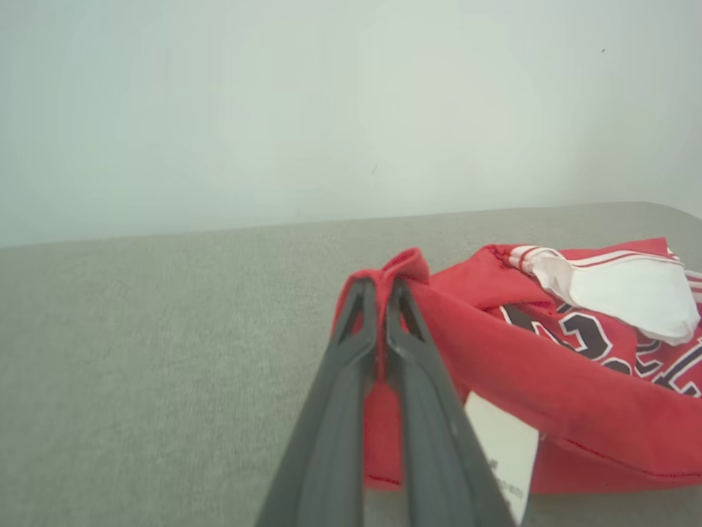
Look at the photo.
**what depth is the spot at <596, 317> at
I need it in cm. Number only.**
22.9

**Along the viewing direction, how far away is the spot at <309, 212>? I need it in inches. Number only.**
21.8

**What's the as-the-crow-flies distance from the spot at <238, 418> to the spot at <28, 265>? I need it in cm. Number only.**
24.8

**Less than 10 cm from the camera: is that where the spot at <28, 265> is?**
no

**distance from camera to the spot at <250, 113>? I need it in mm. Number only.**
461

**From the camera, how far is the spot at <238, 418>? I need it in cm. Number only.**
17.7

